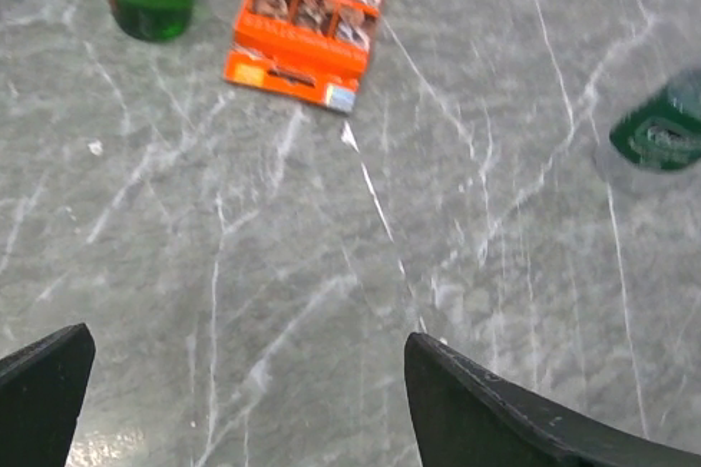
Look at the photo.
- To place the stubby grey-green bottle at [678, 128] at the orange snack box at [308, 15], which direction across the image would it travel, left or right?
- left
- With respect to the picture, does the orange snack box at [308, 15] head down or up to reach the stubby grey-green bottle?
- down
